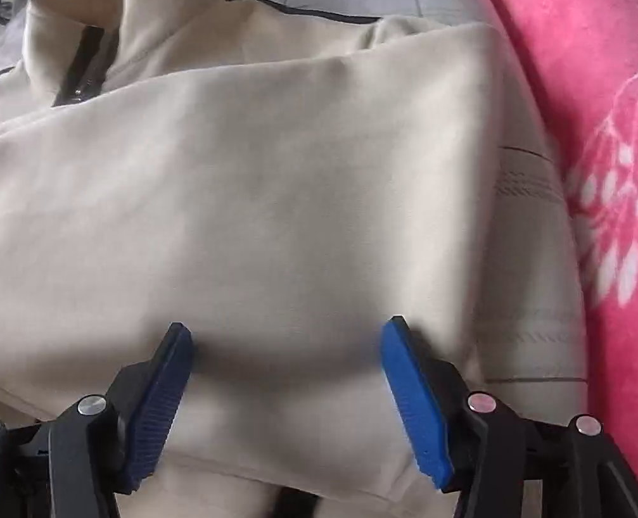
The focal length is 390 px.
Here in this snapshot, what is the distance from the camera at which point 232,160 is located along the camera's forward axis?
0.153 meters

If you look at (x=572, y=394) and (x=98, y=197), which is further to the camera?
(x=98, y=197)

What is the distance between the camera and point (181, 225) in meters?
0.143

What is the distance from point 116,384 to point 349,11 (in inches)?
9.92

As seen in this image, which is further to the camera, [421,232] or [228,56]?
[228,56]

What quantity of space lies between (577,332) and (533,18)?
0.229 metres

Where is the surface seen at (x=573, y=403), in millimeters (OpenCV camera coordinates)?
(92, 52, 111)

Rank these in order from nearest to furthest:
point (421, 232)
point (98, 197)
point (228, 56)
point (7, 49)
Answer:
point (421, 232), point (98, 197), point (228, 56), point (7, 49)

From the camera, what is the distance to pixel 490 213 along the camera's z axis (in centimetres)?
13.0

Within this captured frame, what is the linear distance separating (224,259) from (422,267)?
0.067 meters

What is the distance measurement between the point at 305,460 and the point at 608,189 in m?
0.175

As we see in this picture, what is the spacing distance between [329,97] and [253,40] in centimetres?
8.8

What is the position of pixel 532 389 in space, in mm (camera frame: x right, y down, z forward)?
(72, 45, 112)

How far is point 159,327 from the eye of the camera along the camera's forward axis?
12.2 cm

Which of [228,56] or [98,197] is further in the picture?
[228,56]

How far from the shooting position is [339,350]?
115 millimetres

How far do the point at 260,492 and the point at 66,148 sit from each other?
19.1 centimetres

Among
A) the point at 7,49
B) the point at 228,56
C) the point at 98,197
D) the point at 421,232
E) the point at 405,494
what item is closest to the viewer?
the point at 405,494

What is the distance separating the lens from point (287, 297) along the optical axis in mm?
124

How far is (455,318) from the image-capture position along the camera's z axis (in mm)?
110

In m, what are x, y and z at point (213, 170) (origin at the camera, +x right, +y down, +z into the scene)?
(-0.043, -0.036, 0.152)

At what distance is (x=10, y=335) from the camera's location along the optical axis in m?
0.125

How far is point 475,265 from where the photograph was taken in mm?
118
